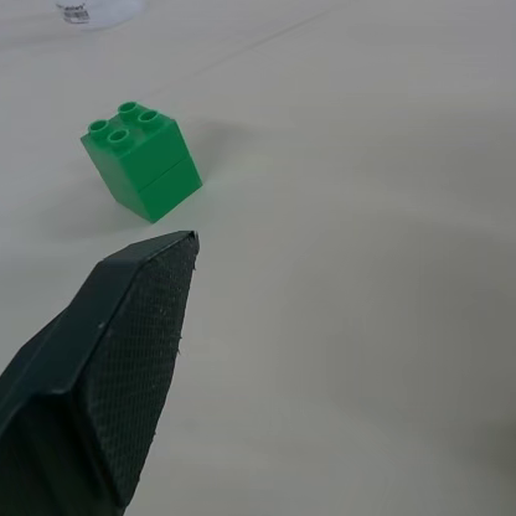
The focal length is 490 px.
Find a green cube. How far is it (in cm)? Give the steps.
Position in the image: (137, 149)
Endpoints: (117, 114), (173, 207)
Size in pixels = sqrt((173 - 117)^2 + (207 - 114)^2) = 109 px
Real size ≈ 4.9 cm
Distance = focal length * real size / size in pixels = 490 * 4.9 / 109 = 22.0 cm
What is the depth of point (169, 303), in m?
0.084
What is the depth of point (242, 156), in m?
0.253
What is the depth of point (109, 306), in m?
0.066
